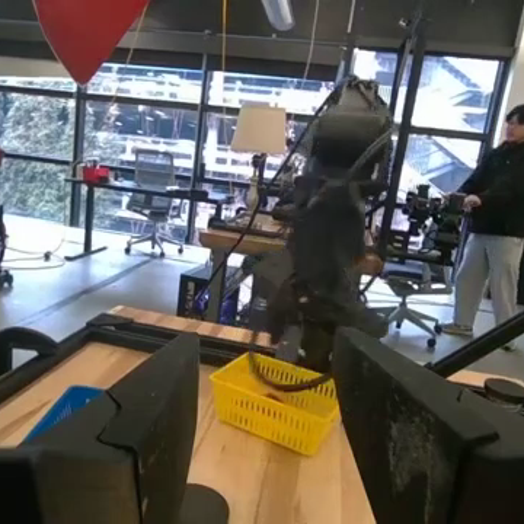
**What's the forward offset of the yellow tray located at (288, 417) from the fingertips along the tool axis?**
Approximately 339 mm.

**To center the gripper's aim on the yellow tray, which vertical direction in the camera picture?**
Down.

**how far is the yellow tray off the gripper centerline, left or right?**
Estimate: 55 mm to the right.

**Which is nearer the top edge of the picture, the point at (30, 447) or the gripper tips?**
The gripper tips are closer to the top edge than the point at (30, 447).

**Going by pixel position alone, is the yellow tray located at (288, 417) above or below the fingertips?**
In the shot, the yellow tray located at (288, 417) is below the fingertips.

